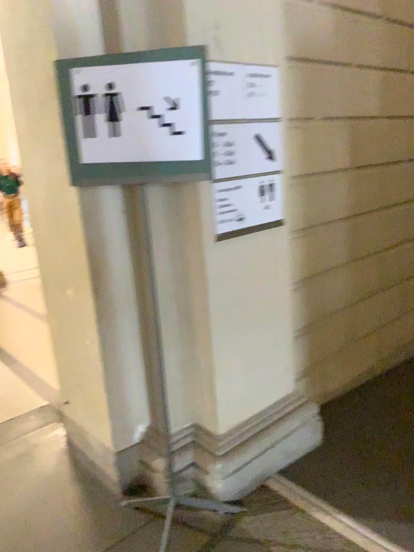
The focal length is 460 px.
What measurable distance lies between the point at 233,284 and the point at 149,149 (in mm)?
714

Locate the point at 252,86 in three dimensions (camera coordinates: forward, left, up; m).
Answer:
(1.87, -0.18, 0.77)

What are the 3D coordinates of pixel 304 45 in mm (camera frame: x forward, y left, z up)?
(2291, -479, 1142)

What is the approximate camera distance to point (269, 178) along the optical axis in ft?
6.63

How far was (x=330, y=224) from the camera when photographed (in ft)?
8.72

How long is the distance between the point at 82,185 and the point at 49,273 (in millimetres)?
708

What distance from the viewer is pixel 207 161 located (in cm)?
153

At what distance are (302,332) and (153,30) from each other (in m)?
1.69

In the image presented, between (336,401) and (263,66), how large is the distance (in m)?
2.01

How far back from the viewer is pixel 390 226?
10.3 feet

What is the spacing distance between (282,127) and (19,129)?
115 centimetres

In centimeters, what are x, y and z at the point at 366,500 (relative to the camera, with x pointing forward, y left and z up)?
(199, -69, -98)

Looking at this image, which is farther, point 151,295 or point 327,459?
point 327,459

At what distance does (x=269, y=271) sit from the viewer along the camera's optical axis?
2.11m

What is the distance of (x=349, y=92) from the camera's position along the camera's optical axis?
261 centimetres

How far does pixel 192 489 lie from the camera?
2027 millimetres

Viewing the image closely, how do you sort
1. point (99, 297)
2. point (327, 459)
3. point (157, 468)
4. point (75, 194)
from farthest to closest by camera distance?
point (327, 459), point (157, 468), point (99, 297), point (75, 194)

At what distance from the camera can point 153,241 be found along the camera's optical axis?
6.22ft

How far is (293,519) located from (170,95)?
5.61 ft

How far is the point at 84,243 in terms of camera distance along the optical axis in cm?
186

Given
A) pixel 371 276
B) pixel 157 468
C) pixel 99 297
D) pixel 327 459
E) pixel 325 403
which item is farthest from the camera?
pixel 371 276

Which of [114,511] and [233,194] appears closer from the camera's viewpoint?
[233,194]

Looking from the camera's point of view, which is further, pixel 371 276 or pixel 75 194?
pixel 371 276
